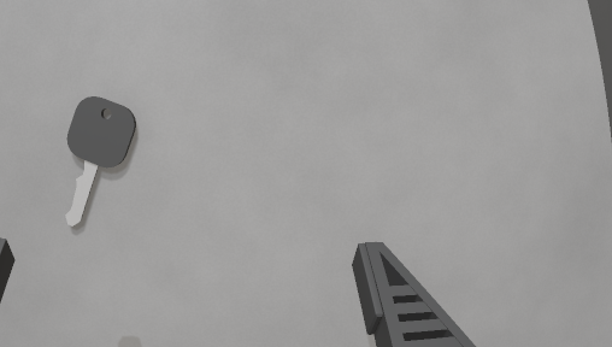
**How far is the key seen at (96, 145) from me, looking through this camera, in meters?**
Maybe 0.164 m.

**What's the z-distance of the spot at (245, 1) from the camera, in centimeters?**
Around 16.6 cm.

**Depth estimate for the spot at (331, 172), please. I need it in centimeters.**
It's roughly 17.6 cm from the lens.

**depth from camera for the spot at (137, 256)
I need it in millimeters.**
Close to 174 mm.

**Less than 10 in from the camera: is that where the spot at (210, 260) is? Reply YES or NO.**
YES

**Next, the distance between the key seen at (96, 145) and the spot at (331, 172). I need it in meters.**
They're about 0.085 m apart.

